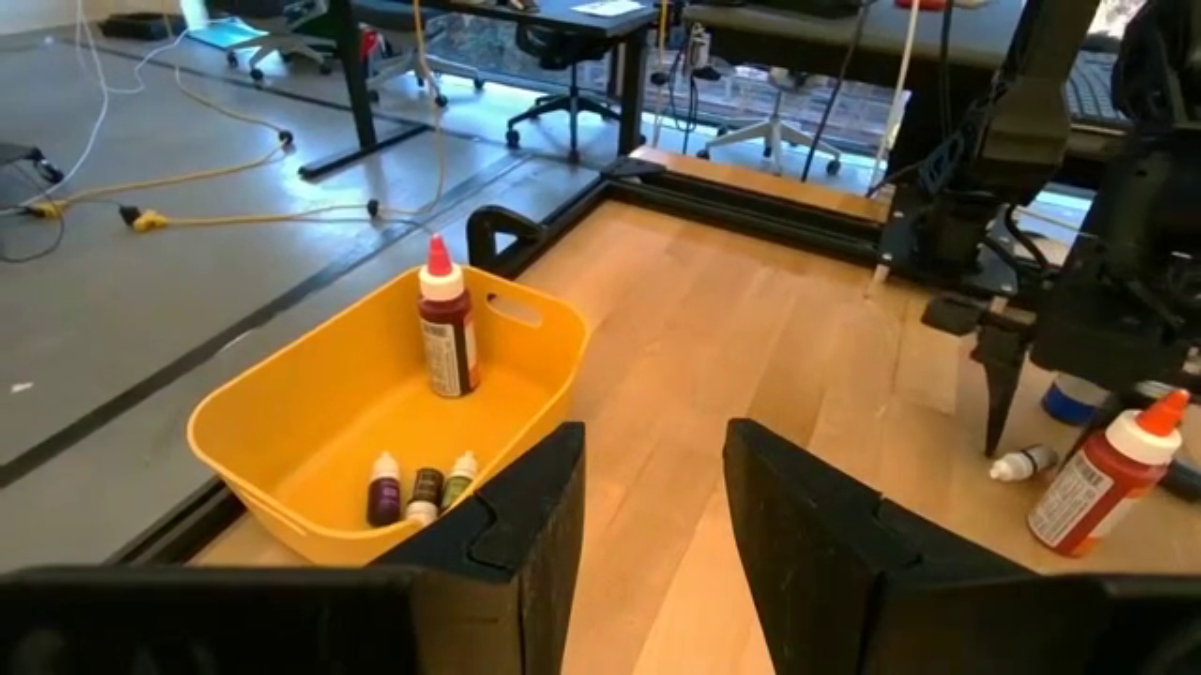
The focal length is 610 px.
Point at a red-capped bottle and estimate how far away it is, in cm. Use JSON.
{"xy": [443, 306], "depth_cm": 39.3}
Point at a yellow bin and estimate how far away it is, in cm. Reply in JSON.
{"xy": [331, 404], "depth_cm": 38.7}
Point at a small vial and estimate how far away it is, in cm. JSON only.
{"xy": [1036, 458], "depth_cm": 40.4}
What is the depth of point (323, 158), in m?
2.873
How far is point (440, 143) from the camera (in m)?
3.085
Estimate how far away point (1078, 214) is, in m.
0.740
